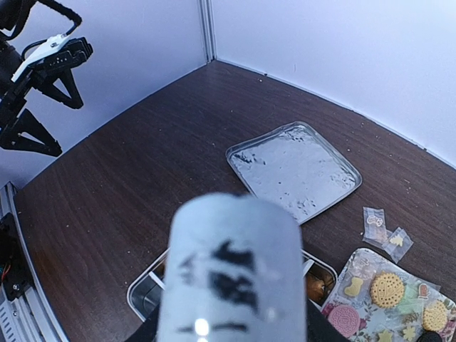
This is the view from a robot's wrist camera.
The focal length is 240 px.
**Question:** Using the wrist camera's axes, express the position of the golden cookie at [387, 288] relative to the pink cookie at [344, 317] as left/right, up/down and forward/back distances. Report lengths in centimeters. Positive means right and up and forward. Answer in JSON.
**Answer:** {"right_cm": 6.3, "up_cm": 2.8, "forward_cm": 0.4}

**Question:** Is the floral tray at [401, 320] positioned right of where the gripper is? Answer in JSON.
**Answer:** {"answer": true}

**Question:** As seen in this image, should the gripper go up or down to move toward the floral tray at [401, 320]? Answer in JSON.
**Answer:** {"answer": "down"}

